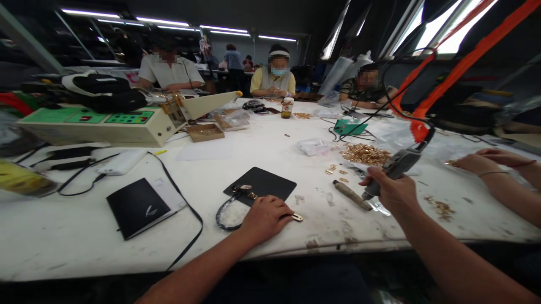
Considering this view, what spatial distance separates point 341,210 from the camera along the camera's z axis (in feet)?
1.305

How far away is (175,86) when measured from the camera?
1267 mm

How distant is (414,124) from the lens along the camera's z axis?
32.7 cm

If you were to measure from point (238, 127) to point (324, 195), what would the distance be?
611 millimetres

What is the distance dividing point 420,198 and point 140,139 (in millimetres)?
1172

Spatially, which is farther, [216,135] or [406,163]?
[216,135]

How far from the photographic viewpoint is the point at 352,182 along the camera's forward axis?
19.59 inches

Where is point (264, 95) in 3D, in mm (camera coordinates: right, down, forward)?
(-132, -857, 1492)

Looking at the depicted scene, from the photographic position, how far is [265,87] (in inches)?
55.91

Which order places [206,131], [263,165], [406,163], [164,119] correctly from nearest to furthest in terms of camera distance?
[406,163], [263,165], [164,119], [206,131]

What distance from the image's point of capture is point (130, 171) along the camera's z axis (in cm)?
48.2

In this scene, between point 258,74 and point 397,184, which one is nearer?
point 397,184

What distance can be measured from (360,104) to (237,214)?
1.891 m

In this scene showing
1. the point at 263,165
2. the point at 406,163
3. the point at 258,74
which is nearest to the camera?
the point at 406,163

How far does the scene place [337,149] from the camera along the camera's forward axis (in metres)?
0.665

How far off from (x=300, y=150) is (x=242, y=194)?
0.361 meters

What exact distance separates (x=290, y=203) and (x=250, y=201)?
0.398 feet

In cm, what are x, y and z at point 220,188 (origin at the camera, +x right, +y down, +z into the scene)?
(-18.0, 15.6, 43.1)

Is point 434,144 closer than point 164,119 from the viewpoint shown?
No

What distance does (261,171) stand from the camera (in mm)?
502

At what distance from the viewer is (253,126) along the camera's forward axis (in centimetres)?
82.9

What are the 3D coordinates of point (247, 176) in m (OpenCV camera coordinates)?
(-0.104, 0.114, 0.484)

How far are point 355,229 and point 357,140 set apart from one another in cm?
63.3
